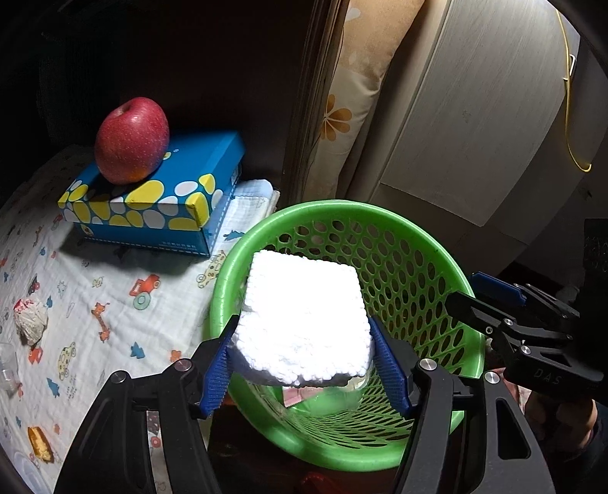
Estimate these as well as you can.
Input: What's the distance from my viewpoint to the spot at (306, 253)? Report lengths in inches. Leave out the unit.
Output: 11.6
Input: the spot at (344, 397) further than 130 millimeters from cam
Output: yes
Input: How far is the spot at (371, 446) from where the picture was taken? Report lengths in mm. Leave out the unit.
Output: 135
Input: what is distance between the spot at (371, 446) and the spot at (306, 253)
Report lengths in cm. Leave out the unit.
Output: 22.8
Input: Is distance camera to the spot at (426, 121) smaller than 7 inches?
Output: no
